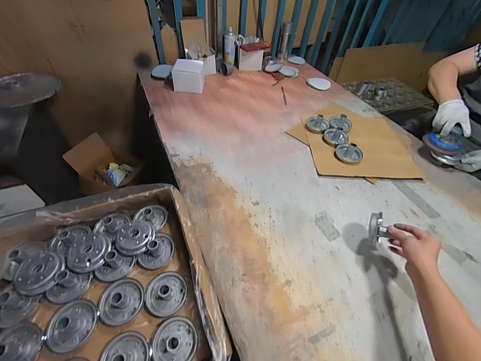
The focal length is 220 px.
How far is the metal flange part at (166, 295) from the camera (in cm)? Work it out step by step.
Edges: (166, 272), (166, 317)
Real span ≈ 10.1 cm
Span in the image = 317 − 272 = 45 px
Distance from the camera = focal length × real span / span in the image = 220 × 10.1 / 45 = 49.4 cm
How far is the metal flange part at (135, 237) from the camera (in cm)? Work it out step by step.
Edges: (115, 237), (154, 237)
Real span ≈ 9.8 cm
Span in the image = 154 − 115 = 39 px
Distance from the camera = focal length × real span / span in the image = 220 × 9.8 / 39 = 55.3 cm
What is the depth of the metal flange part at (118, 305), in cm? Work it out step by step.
Edges: (120, 279), (120, 325)
Real span ≈ 10.0 cm
Span in the image = 325 − 279 = 46 px
Distance from the camera = focal length × real span / span in the image = 220 × 10.0 / 46 = 47.8 cm
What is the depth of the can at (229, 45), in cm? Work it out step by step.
Edges: (230, 26), (228, 62)
Real span ≈ 20.1 cm
Span in the image = √((230 − 228)² + (62 − 26)²) = 36 px
Distance from the camera = focal length × real span / span in the image = 220 × 20.1 / 36 = 122.8 cm
